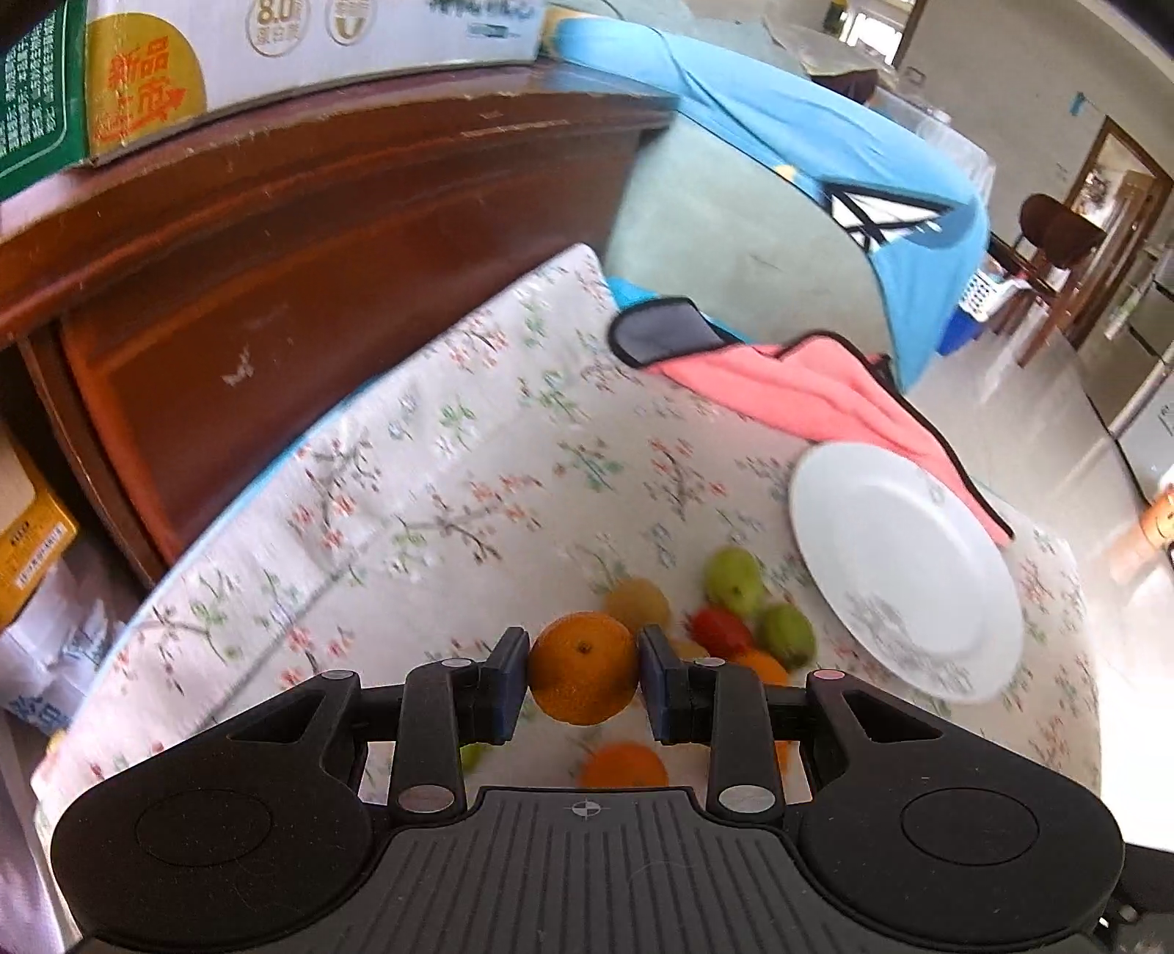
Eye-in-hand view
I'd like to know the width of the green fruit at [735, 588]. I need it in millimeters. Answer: 33 mm
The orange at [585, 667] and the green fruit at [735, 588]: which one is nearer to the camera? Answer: the orange
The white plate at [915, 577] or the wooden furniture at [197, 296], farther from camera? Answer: the white plate
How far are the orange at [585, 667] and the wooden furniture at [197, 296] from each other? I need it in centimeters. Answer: 17.7 cm
